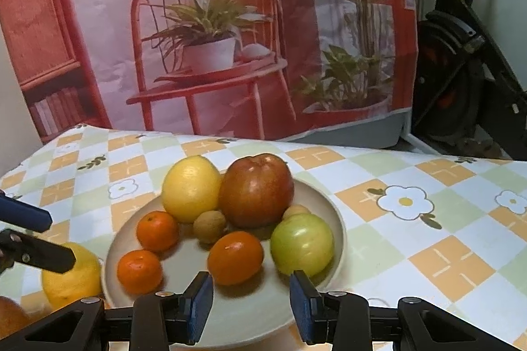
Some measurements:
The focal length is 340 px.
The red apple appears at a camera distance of 28cm.
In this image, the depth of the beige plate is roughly 23cm.
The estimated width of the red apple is 6cm.
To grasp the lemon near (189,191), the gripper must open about 6cm.
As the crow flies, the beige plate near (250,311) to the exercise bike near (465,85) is 113cm.
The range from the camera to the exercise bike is 95cm.
